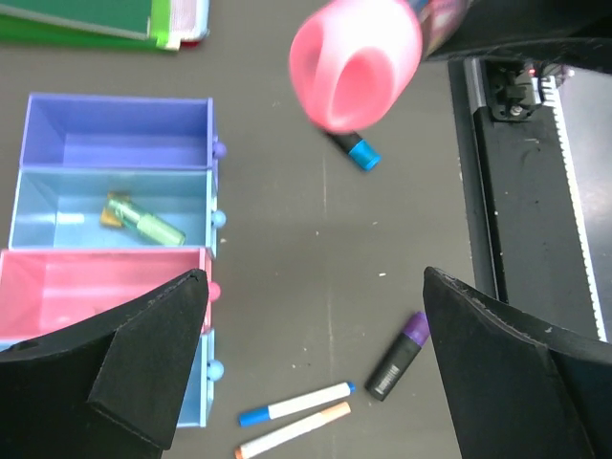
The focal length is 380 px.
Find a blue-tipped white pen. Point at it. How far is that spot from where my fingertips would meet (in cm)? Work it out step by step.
Where the fingertips would meet: at (313, 278), depth: about 14.9 cm
Blue-tipped white pen: at (277, 410), depth: about 38.2 cm
Forward = object depth - fingertip depth = 38.2 - 14.9 = 23.3 cm
Right of the fingertips: about -3.5 cm
Down from the fingertips: about 16.7 cm
Straight-line distance = sqrt(forward^2 + right^2 + down^2) = sqrt(23.3^2 + (-3.5)^2 + 16.7^2) = 28.9 cm
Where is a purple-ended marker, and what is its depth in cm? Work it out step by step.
Pixel: (413, 337)
Opposite edges: (389, 348), (411, 363)
Apparent size = sqrt((411 - 389)^2 + (363 - 348)^2) = 27 px
Actual size: about 2.8 cm
Depth = focal length * actual size / apparent size = 380 * 2.8 / 27 = 39.4 cm
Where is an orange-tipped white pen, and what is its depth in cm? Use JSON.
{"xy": [294, 430], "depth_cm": 37.9}
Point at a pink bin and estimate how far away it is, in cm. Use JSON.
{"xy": [52, 289], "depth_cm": 37.2}
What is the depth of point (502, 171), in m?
0.49
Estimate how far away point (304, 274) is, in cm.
42.3
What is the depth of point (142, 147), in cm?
42.0
